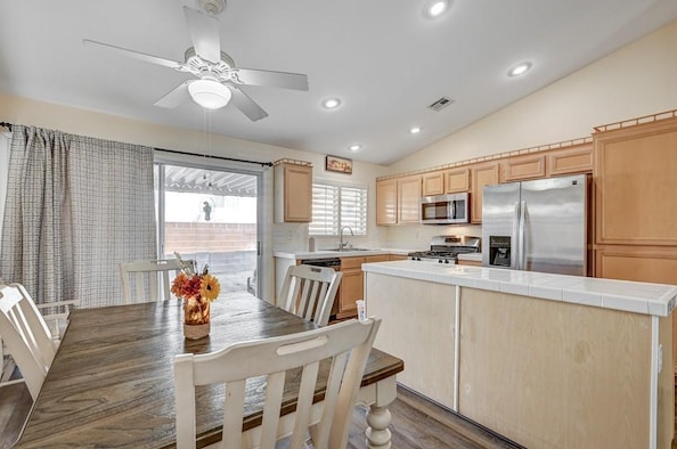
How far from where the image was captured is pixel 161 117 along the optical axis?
3224 mm

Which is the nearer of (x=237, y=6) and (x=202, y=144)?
(x=237, y=6)

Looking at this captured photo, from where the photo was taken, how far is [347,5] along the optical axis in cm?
221

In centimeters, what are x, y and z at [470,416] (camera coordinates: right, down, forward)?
(80, 116, 190)

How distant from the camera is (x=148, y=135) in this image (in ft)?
10.8

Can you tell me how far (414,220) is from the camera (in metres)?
4.73

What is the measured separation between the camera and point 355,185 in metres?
5.10

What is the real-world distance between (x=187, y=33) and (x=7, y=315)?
6.64ft

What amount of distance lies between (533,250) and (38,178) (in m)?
4.53

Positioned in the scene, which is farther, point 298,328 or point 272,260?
point 272,260

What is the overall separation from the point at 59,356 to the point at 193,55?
5.06 feet

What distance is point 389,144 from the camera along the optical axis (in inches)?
184

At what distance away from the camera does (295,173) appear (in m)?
4.11

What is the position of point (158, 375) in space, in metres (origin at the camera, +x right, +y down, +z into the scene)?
(-0.58, 0.48, 0.99)

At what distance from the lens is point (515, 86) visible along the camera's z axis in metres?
3.67

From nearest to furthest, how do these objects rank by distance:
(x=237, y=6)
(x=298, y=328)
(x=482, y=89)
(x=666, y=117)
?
(x=298, y=328), (x=237, y=6), (x=666, y=117), (x=482, y=89)

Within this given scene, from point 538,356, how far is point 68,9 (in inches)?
134

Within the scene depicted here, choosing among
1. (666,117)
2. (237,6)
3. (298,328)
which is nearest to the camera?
(298,328)

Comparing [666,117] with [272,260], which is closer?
[666,117]

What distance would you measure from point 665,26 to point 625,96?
1.97 ft

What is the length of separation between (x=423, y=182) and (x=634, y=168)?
2299mm

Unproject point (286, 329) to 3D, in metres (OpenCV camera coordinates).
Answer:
(-0.24, 0.49, 1.45)

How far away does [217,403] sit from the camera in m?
0.82
